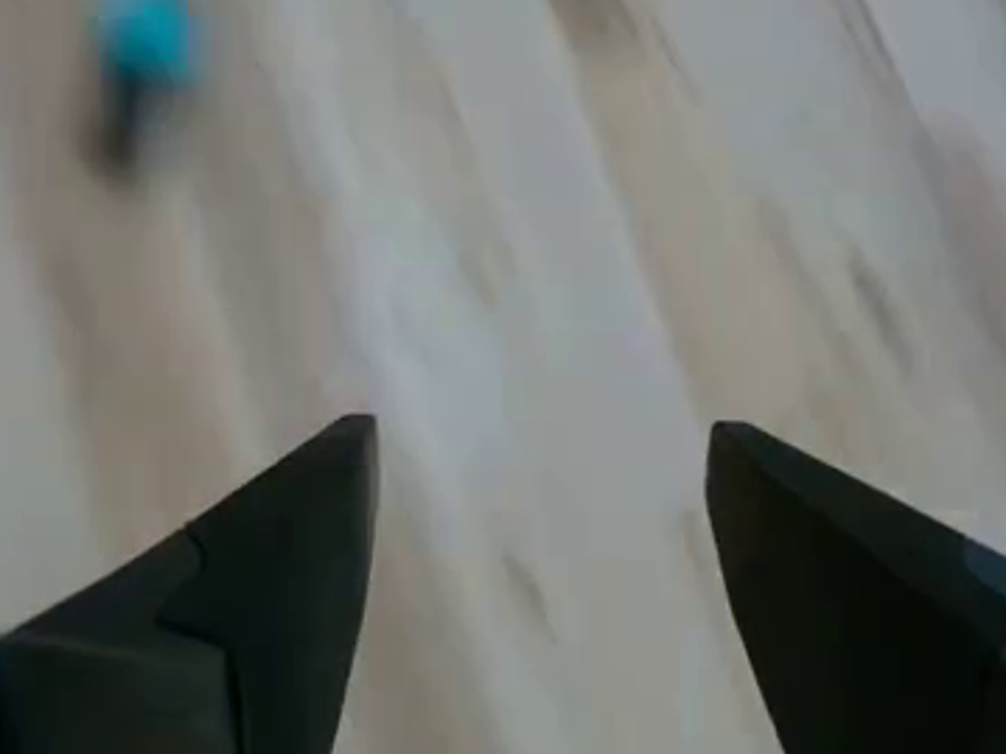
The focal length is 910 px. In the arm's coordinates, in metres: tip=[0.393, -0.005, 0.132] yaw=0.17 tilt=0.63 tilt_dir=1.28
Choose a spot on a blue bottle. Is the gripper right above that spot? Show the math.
Blue bottle: at (141, 51)
Where the gripper would land: (322, 471)
Offset right in the image ~ -0.056 m
Offset up in the image ~ 0.113 m
Image right, in the arm's axes = (cos(yaw), sin(yaw)) = (cos(0.17), sin(0.17)) = (0.986, 0.169)
Image up, in the arm's axes = (-sin(yaw), cos(yaw)) = (-0.169, 0.986)
Move = offset right * image right + offset up * image up = -0.056 * (0.986, 0.169) + 0.113 * (-0.169, 0.986) = (-0.074, 0.102) m
Goal = tip + move = (0.393, -0.005) + (-0.074, 0.102) = (0.319, 0.097) m
Length of the move = sqrt((-0.074)**2 + 0.102**2) = 0.126 m
Lined up (within 0.02 m)? 0.126 >= 0.02, so no
